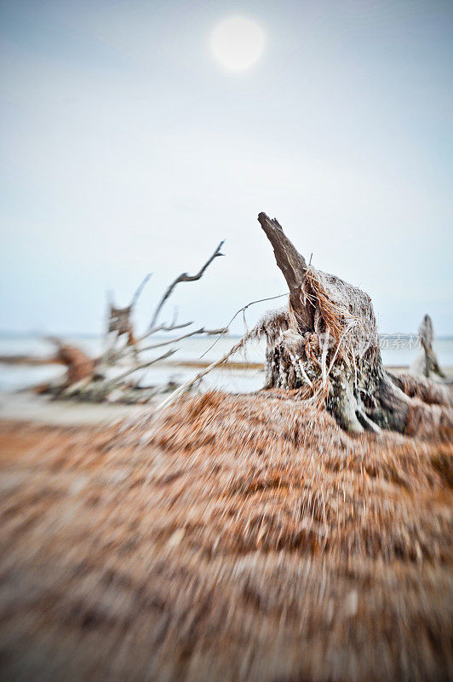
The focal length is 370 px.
Operator: How far are the distant driftwood at 124,352 and the forked branch at 184,280 from each other, in meters? Leave out the unit.
Robot: 1.10
Operator: Give me a length estimate for the forked branch at 184,280. (Unit: meters) Leave out the unit.
Robot: 1.21
Operator: Which one is closer up, the distant driftwood at 124,352 or the forked branch at 184,280?
Robot: distant driftwood
